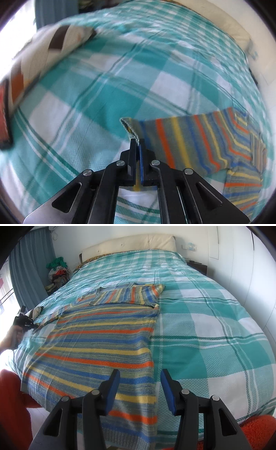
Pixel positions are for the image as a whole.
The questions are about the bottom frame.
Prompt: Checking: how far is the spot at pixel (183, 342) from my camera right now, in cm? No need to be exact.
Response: It's roughly 18 cm from the lens.

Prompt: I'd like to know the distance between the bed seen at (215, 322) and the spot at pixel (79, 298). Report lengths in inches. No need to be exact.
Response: Roughly 22 in in a straight line.

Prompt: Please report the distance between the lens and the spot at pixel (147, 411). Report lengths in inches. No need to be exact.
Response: 4 in from the camera.

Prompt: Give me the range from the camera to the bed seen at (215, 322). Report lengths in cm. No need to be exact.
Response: 20 cm.

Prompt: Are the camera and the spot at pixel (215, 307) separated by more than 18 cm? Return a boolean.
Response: true

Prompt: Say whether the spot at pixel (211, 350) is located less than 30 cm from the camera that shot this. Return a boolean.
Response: true

